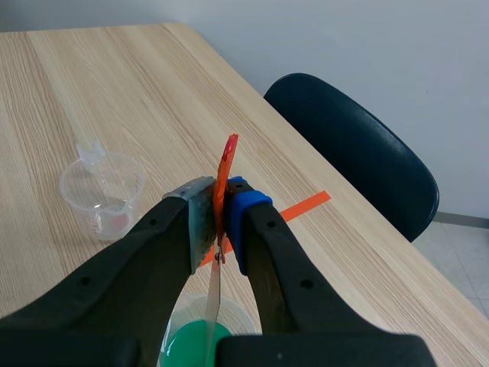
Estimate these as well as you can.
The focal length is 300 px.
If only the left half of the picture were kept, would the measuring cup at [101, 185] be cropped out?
No.
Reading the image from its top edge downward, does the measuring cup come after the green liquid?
No.
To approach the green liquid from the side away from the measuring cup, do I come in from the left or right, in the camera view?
Right.
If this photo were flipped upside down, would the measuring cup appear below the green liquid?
Yes.
